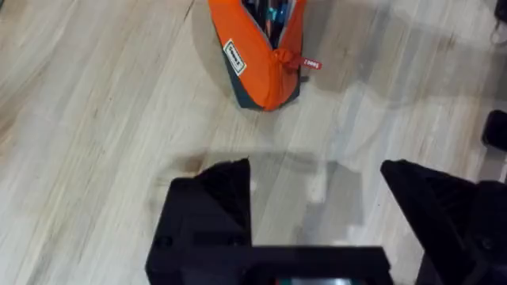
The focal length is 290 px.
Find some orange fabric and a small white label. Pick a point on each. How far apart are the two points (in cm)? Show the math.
Orange fabric: at (268, 78), depth: about 29.7 cm
Small white label: at (236, 62), depth: about 32.6 cm
Difference in the image plane: about 4.3 cm
Depth difference = 32.6 - 29.7 = 2.9 cm
Total distance = sqrt(difference in the image plane^2 + depth difference^2) = sqrt(4.3^2 + 2.9^2) = 5.2 cm
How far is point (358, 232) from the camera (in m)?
0.35
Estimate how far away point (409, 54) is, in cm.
37.8
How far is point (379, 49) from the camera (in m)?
0.38
